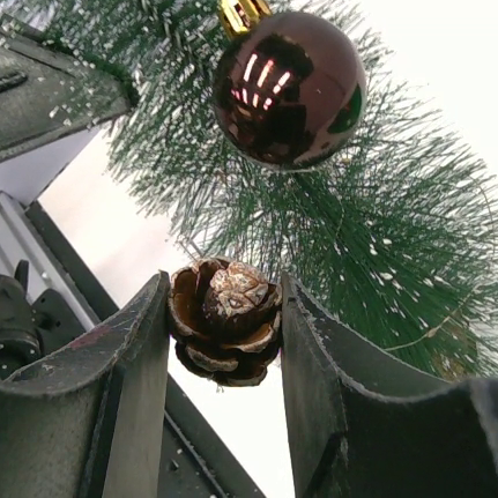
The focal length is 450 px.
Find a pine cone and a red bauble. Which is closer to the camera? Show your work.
Pine cone: pixel (223, 304), depth: about 12.7 cm
Red bauble: pixel (290, 79), depth: about 10.2 cm
Comparison: 10.2 < 12.7
Answer: red bauble
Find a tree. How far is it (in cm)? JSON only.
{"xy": [398, 231], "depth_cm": 18.6}
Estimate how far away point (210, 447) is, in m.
0.348
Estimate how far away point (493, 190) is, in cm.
34.4
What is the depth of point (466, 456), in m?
0.037
